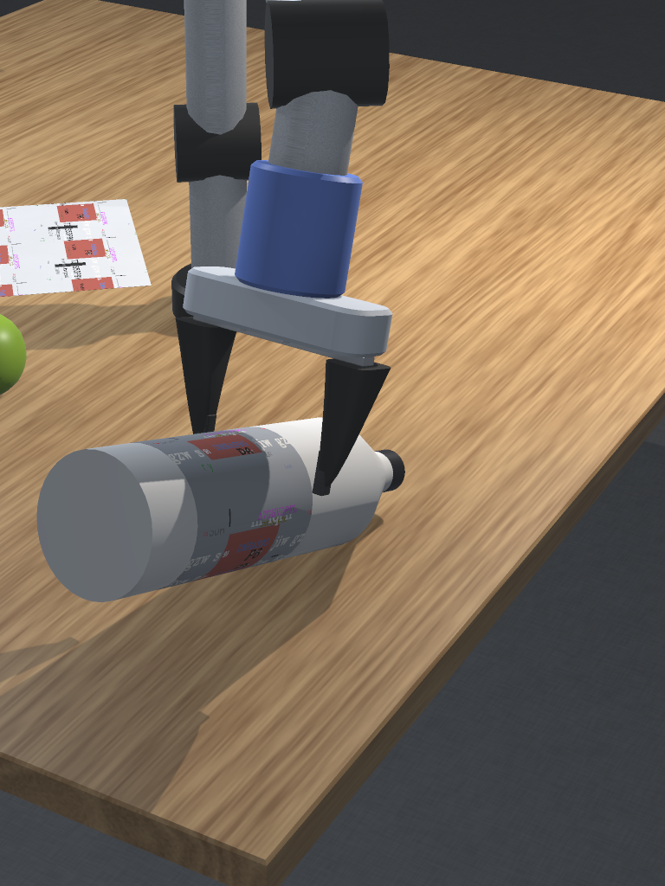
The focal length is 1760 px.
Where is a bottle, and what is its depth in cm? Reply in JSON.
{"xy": [201, 506], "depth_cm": 101.2}
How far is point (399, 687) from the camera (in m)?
1.08
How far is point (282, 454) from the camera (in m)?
1.09
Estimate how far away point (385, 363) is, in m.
1.46
